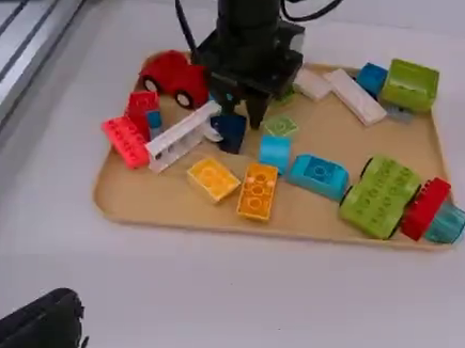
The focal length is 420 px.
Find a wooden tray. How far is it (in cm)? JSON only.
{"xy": [139, 196], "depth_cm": 43.4}
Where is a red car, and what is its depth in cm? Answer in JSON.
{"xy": [167, 74], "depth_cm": 51.3}
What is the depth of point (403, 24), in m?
0.68
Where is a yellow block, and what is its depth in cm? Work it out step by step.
Pixel: (210, 175)
Opposite edges: (202, 189), (224, 167)
Apparent span = sqrt((224 - 202)^2 + (189 - 167)^2) = 31 px
Physical span ≈ 3.3 cm
Depth = focal length * physical span / apparent span = 420 * 3.3 / 31 = 44.7 cm
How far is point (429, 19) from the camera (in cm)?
67.4
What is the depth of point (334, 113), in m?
0.54
